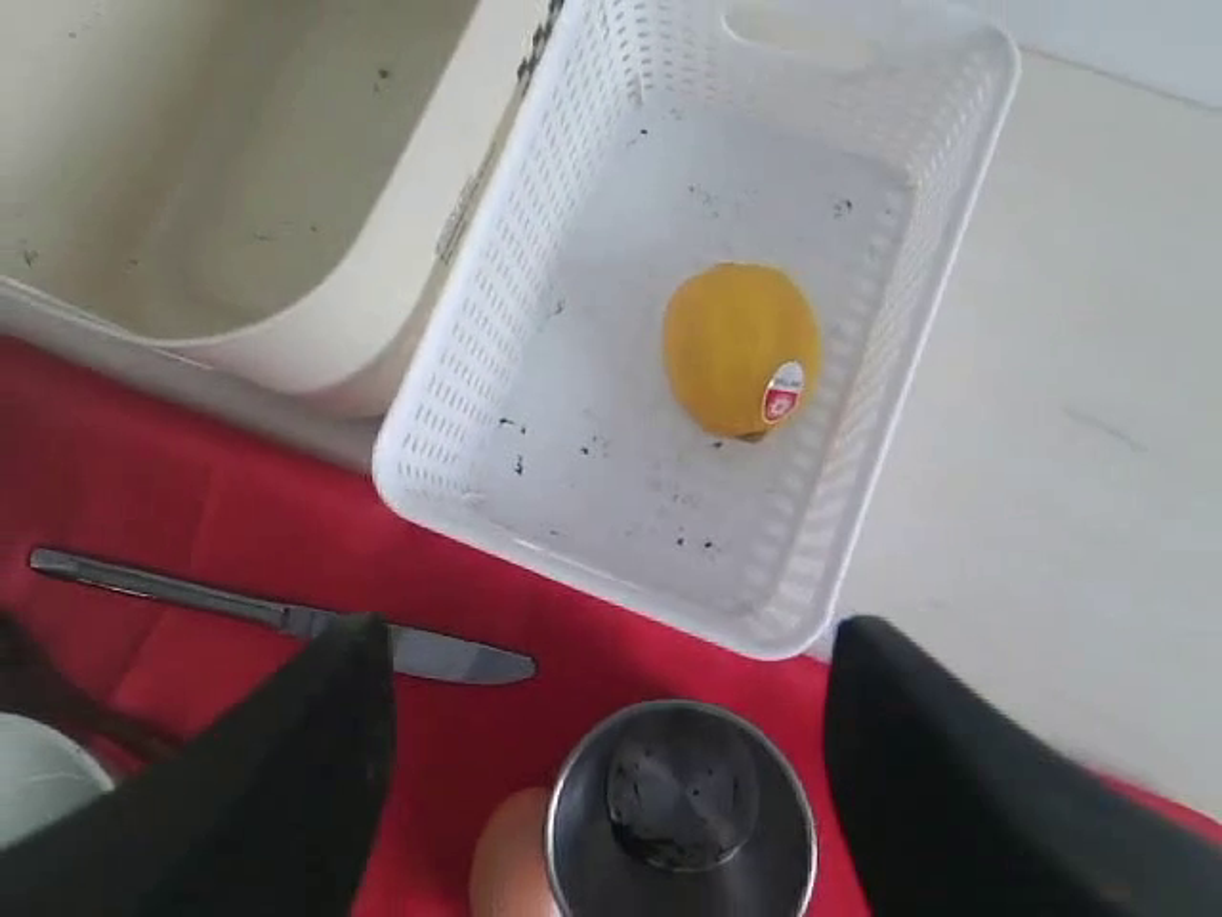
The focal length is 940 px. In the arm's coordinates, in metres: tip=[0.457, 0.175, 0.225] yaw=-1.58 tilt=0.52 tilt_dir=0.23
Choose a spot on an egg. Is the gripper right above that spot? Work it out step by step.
Egg: at (506, 887)
Spot straight below the gripper: (665, 607)
Gap right in the picture: about -0.054 m
Gap up in the picture: about -0.094 m
Picture right, in the arm's axes = (cos(yaw), sin(yaw)) = (cos(-1.58), sin(-1.58)) = (-0.009, -1.000)
Picture up, in the arm's axes = (-sin(yaw), cos(yaw)) = (1.000, -0.009)
Move = gap right * picture right + gap up * picture up = -0.054 * (-0.009, -1.000) + (-0.094) * (1.000, -0.009) = (-0.094, 0.055) m
Goal = tip + move = (0.457, 0.175) + (-0.094, 0.055) = (0.363, 0.230) m
Length of the move = sqrt((-0.094)^2 + 0.055^2) = 0.109 m
Lined up (within 0.02 m)? 0.109 >= 0.02, so no
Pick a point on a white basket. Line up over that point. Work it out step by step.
White basket: at (808, 138)
Spot straight below the gripper: (665, 607)
Gap right in the picture: about 0.051 m
Gap up in the picture: about 0.187 m
Picture right, in the arm's axes = (cos(yaw), sin(yaw)) = (cos(-1.58), sin(-1.58)) = (-0.009, -1.000)
Picture up, in the arm's axes = (-sin(yaw), cos(yaw)) = (1.000, -0.009)
Move = gap right * picture right + gap up * picture up = 0.051 * (-0.009, -1.000) + 0.187 * (1.000, -0.009) = (0.187, -0.053) m
Goal = tip + move = (0.457, 0.175) + (0.187, -0.053) = (0.644, 0.122) m
Length of the move = sqrt(0.187^2 + (-0.053)^2) = 0.194 m
Lined up already (within 0.02 m)? 0.194 >= 0.02, so no
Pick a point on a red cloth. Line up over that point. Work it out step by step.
Red cloth: at (111, 472)
Spot straight below the gripper: (665, 607)
Gap right in the picture: about -0.230 m
Gap up in the picture: about 0.045 m
Picture right, in the arm's axes = (cos(yaw), sin(yaw)) = (cos(-1.58), sin(-1.58)) = (-0.009, -1.000)
Picture up, in the arm's axes = (-sin(yaw), cos(yaw)) = (1.000, -0.009)
Move = gap right * picture right + gap up * picture up = -0.230 * (-0.009, -1.000) + 0.045 * (1.000, -0.009) = (0.047, 0.230) m
Goal = tip + move = (0.457, 0.175) + (0.047, 0.230) = (0.504, 0.405) m
Length of the move = sqrt(0.047^2 + 0.230^2) = 0.235 m
Lined up already (within 0.02 m)? 0.235 >= 0.02, so no
